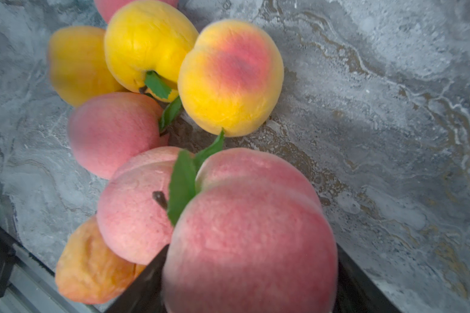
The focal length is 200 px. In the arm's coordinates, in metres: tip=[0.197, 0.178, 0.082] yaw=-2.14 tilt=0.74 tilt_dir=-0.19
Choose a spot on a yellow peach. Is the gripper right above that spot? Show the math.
Yellow peach: at (230, 82)
Spot straight below the gripper: (282, 226)
Offset right in the image ~ -0.017 m
Offset up in the image ~ 0.086 m
Image right, in the arm's axes = (cos(yaw), sin(yaw)) = (cos(-2.14), sin(-2.14)) = (-0.539, -0.842)
Image up, in the arm's axes = (-sin(yaw), cos(yaw)) = (0.842, -0.539)
Move = offset right * image right + offset up * image up = -0.017 * (-0.539, -0.842) + 0.086 * (0.842, -0.539) = (0.082, -0.032) m
Goal = tip + move = (0.197, 0.178) + (0.082, -0.032) = (0.279, 0.146) m
Length of the move = sqrt(0.082**2 + (-0.032)**2) = 0.088 m
Lined up (within 0.02 m)? 0.088 >= 0.02, so no
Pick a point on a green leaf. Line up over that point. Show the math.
Green leaf: at (171, 111)
Spot straight below the gripper: (282, 226)
Offset right in the image ~ -0.095 m
Offset up in the image ~ 0.092 m
Image right, in the arm's axes = (cos(yaw), sin(yaw)) = (cos(-2.14), sin(-2.14)) = (-0.539, -0.842)
Image up, in the arm's axes = (-sin(yaw), cos(yaw)) = (0.842, -0.539)
Move = offset right * image right + offset up * image up = -0.095 * (-0.539, -0.842) + 0.092 * (0.842, -0.539) = (0.129, 0.030) m
Goal = tip + move = (0.197, 0.178) + (0.129, 0.030) = (0.326, 0.208) m
Length of the move = sqrt(0.129**2 + 0.030**2) = 0.132 m
Lined up already (within 0.02 m)? 0.132 >= 0.02, so no
